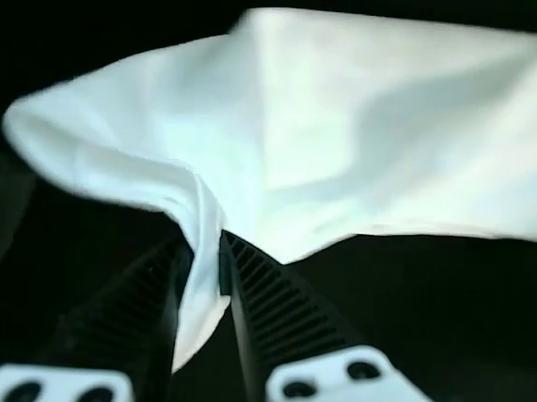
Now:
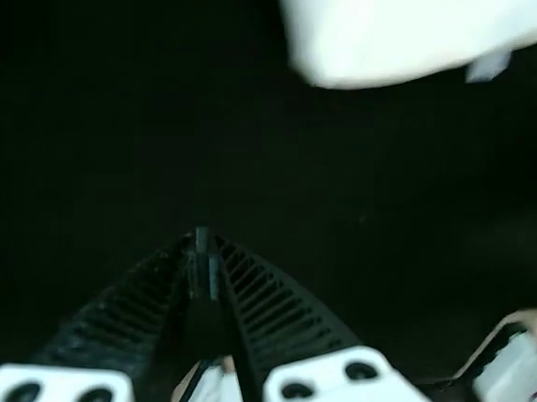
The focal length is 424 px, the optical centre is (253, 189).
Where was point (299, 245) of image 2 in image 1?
hidden
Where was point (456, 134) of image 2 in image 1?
[525, 298]
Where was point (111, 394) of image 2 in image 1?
on the gripper
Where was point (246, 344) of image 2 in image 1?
on the gripper
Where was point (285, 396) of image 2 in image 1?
on the gripper
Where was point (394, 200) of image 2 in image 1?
[451, 346]
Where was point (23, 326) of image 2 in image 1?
hidden
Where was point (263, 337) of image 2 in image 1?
on the gripper
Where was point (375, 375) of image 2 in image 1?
on the gripper
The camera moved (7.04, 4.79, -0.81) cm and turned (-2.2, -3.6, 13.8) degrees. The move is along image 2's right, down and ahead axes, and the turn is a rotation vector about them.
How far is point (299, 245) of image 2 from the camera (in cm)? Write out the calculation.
In image 1: hidden, so can't triangulate
Depth by eye ≈ 27.8 cm
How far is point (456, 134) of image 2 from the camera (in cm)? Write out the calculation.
In image 1: (525, 298)
Lens distortion: small
With the camera's turn undone = (525, 298) rotated by (2.2, 3.6, -13.8) degrees = (579, 212)
Shift in x = 579 - 456 = 123 px
Pixels from centre = 579 - 253 = 326 px
Depth = (focal length * move right - pixels from centre * move ahead) / shift = (424 * 7.04 - 326 * (-0.81)) / 123 = (2984.96 - (-264.06)) / 123 = 3249.02 / 123 = 26.4 cm
